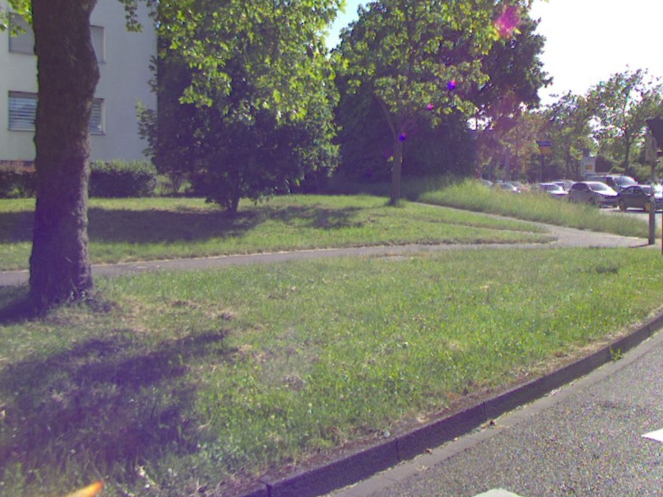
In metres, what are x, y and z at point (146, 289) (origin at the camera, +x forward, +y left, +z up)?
(10.03, 2.33, -0.49)

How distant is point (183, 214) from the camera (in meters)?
20.1

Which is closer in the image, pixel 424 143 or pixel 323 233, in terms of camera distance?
pixel 323 233

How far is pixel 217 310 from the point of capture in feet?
27.6

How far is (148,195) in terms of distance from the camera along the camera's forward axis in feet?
75.9

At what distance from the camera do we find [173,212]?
801 inches

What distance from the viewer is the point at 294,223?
66.3 ft

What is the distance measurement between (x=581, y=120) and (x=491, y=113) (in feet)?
105

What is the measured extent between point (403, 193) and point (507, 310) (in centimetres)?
2654

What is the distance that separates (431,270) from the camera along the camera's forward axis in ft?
41.0

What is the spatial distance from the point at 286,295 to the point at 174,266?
3172 mm

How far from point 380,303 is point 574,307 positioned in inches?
84.3

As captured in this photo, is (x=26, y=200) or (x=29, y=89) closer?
(x=26, y=200)

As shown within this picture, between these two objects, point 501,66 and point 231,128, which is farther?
point 501,66

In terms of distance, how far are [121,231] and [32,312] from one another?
886 cm

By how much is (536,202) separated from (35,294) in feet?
79.2

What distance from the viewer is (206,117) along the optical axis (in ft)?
71.3

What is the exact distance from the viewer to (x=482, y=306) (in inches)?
341

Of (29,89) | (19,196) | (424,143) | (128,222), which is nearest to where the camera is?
(128,222)

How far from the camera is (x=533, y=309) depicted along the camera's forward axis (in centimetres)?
849

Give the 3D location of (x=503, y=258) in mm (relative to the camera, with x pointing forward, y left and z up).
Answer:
(14655, -3207, -182)

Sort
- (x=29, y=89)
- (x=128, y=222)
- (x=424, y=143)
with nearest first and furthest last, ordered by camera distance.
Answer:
(x=128, y=222), (x=29, y=89), (x=424, y=143)

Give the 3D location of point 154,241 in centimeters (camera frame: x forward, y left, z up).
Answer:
(1615, 360, 15)
